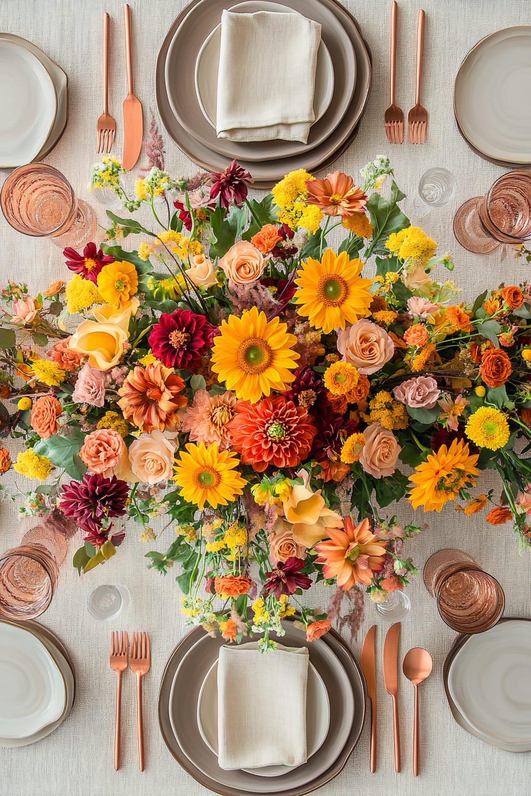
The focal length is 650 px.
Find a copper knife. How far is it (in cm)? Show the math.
Pixel: (393, 682)
Edges: (392, 625), (396, 770)
Span in pixels = sqrt((396 - 392)**2 + (770 - 625)**2) = 145 px
Real span ~ 21.3 cm
Depth = focal length * real span / span in pixels = 650 * 21.3 / 145 = 95.5 cm
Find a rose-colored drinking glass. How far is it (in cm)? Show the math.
Pixel: (463, 591)
Edges: (433, 555), (492, 625)
Span in pixels = sqrt((492 - 433)**2 + (625 - 555)**2) = 92 px
Real span ~ 13.0 cm
Depth = focal length * real span / span in pixels = 650 * 13.0 / 92 = 91.8 cm
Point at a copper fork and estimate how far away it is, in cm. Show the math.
Pixel: (105, 117)
Edges: (105, 150), (106, 14)
Span in pixels = sqrt((106 - 105)**2 + (150 - 14)**2) = 136 px
Real span ~ 19.9 cm
Depth = focal length * real span / span in pixels = 650 * 19.9 / 136 = 95.1 cm
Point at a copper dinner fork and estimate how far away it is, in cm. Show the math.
Pixel: (119, 668)
Edges: (117, 769), (119, 633)
Span in pixels = sqrt((119 - 117)**2 + (769 - 633)**2) = 136 px
Real span ~ 20.1 cm
Depth = focal length * real span / span in pixels = 650 * 20.1 / 136 = 96.1 cm
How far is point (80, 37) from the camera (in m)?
0.953
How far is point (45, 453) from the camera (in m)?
0.755
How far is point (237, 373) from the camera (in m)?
0.688
